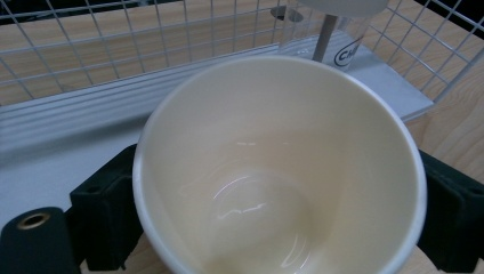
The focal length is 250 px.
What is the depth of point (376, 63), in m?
0.293
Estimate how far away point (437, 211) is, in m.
0.068
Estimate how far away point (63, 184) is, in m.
0.178
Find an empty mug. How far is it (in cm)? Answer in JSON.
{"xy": [280, 171], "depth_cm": 12.9}
